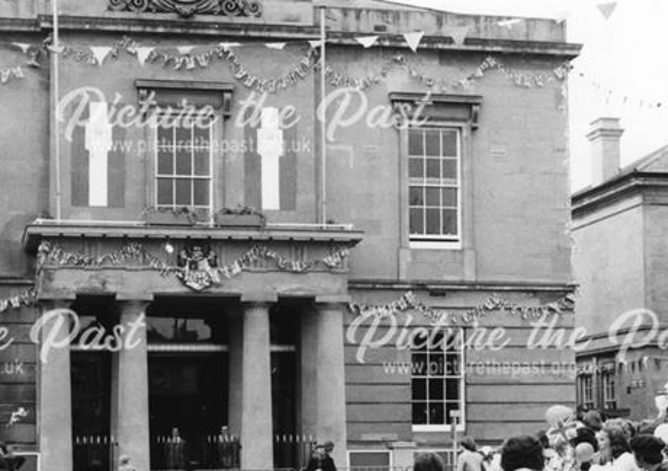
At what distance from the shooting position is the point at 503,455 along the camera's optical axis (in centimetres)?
949

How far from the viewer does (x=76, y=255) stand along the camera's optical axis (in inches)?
1151

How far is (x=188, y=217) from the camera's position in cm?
3111

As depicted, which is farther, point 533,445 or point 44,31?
point 44,31

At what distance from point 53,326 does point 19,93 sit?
6.06m

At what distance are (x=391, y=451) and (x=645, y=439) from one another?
65.9 feet

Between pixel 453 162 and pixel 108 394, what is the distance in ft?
34.1

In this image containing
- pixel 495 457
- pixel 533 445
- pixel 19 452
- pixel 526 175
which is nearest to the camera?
pixel 533 445

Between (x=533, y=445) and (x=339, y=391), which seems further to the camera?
(x=339, y=391)

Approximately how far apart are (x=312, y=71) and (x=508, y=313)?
25.2ft

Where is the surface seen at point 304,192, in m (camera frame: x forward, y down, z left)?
(32.99, -1.03, 0.73)

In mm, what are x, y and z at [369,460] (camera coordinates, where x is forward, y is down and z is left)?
(31801, 5279, -843)

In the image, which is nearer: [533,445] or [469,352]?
[533,445]

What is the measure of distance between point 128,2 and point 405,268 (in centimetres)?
920

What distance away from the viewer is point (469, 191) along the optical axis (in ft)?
113

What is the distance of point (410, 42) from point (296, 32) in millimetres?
2850

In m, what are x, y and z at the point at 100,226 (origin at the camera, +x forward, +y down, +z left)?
(29.16, -0.21, 5.03)

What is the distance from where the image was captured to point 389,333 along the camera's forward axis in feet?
108

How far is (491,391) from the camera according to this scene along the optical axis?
111 feet

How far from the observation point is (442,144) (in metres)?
34.5

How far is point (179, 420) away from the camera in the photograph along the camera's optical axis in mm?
32173

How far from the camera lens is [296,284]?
30347 millimetres

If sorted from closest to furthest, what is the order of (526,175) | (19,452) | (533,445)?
(533,445) < (19,452) < (526,175)
